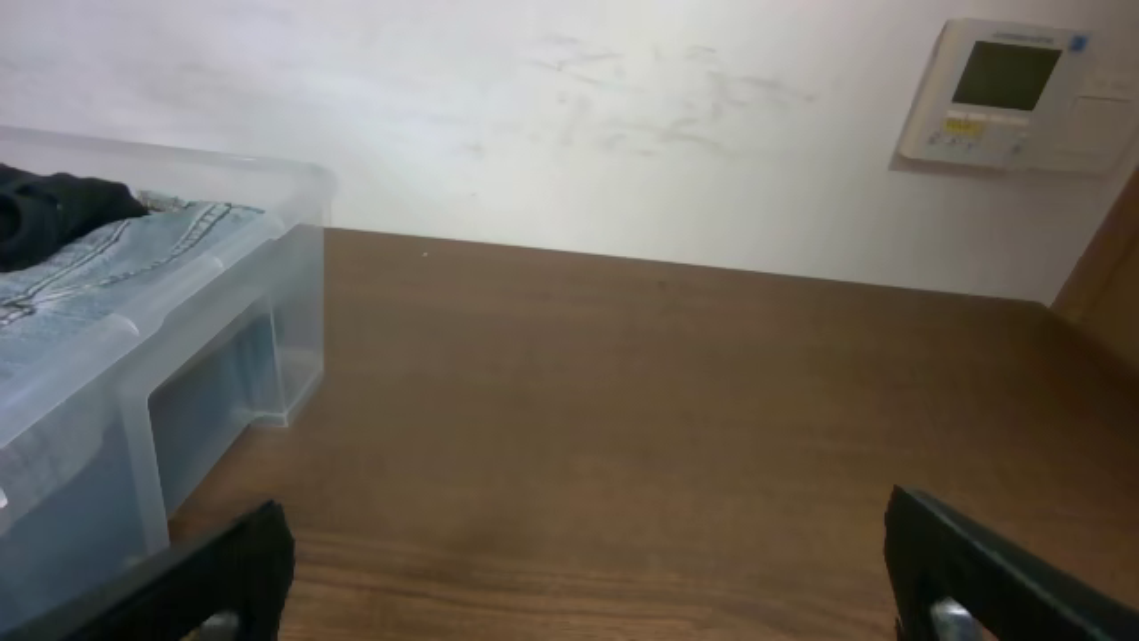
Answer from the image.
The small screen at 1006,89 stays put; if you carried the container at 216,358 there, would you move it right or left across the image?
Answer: right
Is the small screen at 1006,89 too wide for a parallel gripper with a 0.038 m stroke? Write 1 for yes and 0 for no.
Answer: 1
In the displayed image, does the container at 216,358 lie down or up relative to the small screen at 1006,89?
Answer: down
